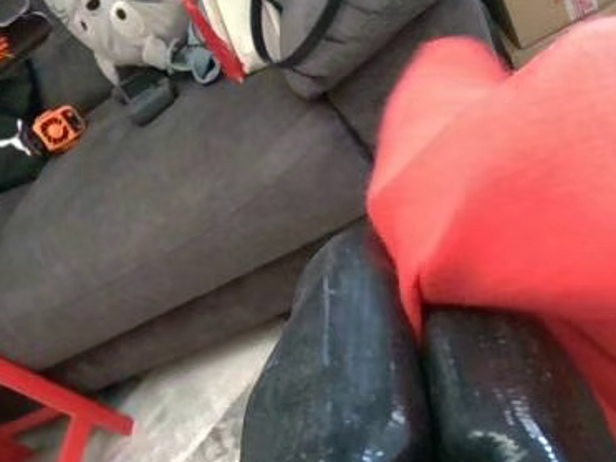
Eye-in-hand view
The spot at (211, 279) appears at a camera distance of 93 centimetres.
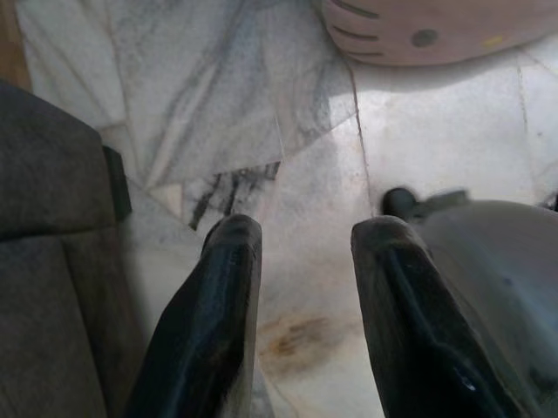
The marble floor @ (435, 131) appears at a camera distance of 59 centimetres.
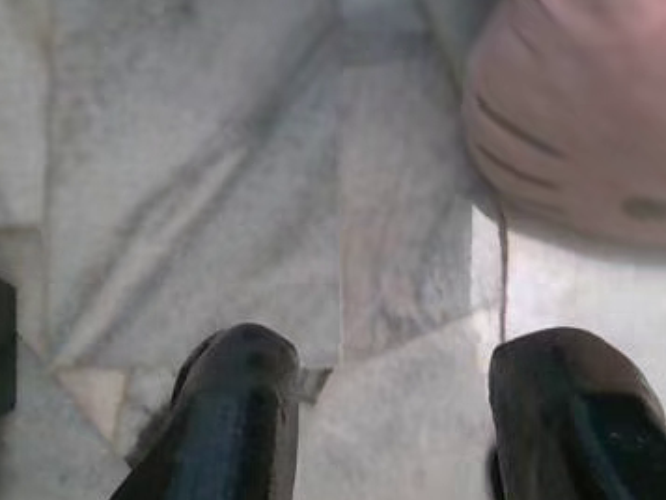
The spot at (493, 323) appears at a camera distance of 64 centimetres.
